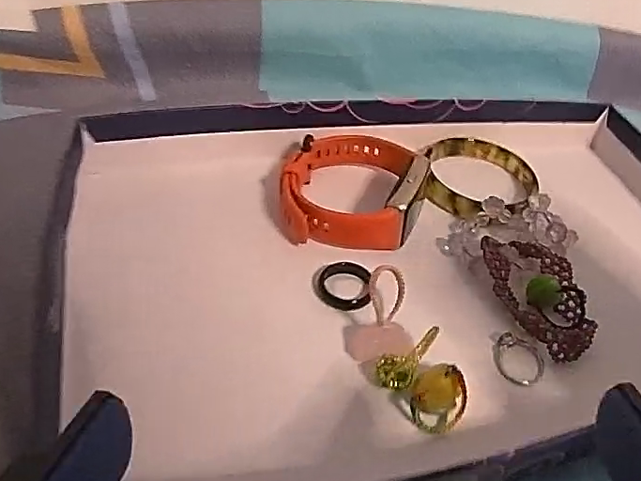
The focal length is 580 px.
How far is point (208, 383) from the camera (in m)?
0.19
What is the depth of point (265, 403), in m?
0.19
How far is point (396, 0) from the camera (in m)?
0.37
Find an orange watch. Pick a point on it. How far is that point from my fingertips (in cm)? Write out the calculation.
Where the fingertips would meet: pixel (359, 384), depth ≈ 13.1 cm
Orange watch: pixel (359, 231), depth ≈ 24.0 cm
Forward = object depth - fingertip depth = 24.0 - 13.1 = 10.9 cm
Right of the fingertips ≈ 0.0 cm
Down from the fingertips ≈ -3.6 cm
Distance = √(forward² + right² + down²) = √(10.9² + 0.0² + (-3.6)²) = 11.5 cm
